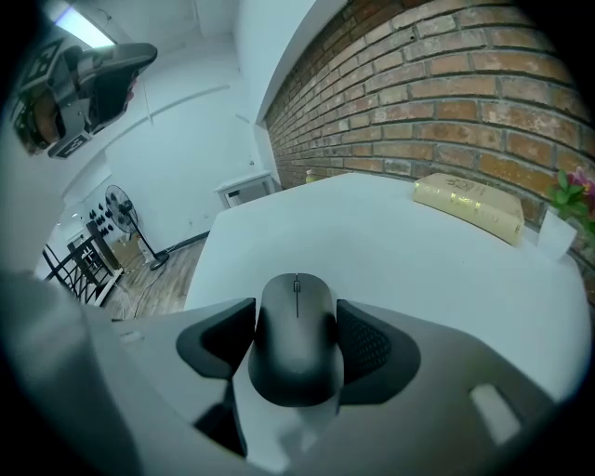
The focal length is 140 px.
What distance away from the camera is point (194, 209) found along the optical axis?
1.880 metres

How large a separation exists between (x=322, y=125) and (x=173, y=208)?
91.80 inches

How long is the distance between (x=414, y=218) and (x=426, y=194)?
0.073m

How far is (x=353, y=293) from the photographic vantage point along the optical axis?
129 mm

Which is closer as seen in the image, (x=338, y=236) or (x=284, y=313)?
(x=284, y=313)

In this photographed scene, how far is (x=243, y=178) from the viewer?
52.82 inches

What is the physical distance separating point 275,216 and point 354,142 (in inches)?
19.40

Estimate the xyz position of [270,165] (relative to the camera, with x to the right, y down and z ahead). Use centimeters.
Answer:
(-41.2, -96.4, 192.7)

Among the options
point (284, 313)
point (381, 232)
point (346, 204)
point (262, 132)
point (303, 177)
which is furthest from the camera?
point (262, 132)

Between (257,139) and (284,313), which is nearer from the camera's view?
(284,313)

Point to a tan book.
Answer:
(470, 206)

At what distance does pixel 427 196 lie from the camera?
0.220 metres

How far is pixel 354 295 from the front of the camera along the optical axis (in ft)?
0.417

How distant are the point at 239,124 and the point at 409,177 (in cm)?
218.4

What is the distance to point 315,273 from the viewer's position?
162 mm

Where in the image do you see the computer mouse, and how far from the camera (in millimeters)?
[295,342], 66 millimeters

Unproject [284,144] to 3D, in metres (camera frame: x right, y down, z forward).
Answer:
(-0.135, -0.887, 1.293)

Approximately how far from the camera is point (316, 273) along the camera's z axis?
0.532 ft

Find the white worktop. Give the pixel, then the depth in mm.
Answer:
(371, 237), 195 mm

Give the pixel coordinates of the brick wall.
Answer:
(445, 84)

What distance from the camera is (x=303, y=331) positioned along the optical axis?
72mm
